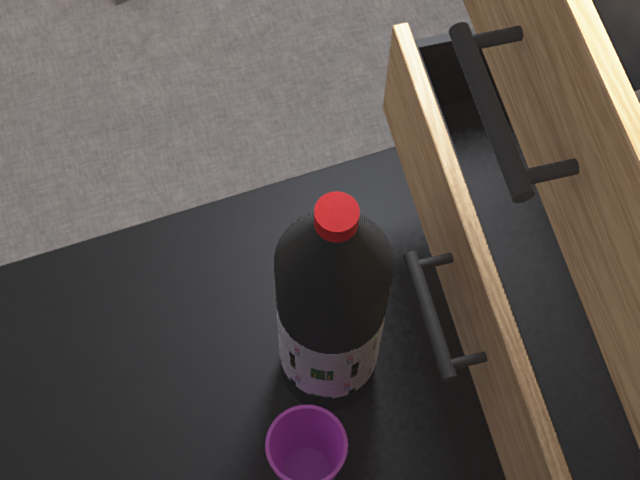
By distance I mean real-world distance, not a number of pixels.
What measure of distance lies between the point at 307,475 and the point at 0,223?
1249 millimetres

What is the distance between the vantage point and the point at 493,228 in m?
0.839

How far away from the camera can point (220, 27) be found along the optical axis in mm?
2175

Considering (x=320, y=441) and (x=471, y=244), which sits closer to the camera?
(x=471, y=244)

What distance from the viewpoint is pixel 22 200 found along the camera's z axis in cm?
198.6

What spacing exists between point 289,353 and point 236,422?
125mm

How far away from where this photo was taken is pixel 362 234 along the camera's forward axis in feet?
2.283

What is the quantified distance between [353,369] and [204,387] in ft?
0.561

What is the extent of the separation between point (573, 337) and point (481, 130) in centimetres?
20.0

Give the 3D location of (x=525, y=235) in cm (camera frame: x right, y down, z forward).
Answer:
(17.0, -0.4, 83.7)

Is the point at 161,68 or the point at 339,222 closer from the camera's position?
the point at 339,222

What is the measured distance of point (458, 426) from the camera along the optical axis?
925 mm

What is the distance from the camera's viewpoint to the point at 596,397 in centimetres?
77.7

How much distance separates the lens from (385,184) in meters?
1.034

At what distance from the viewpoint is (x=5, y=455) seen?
90.8cm

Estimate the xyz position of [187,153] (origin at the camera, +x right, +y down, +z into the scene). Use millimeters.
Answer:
(-266, -174, 2037)

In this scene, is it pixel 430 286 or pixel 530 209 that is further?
pixel 430 286
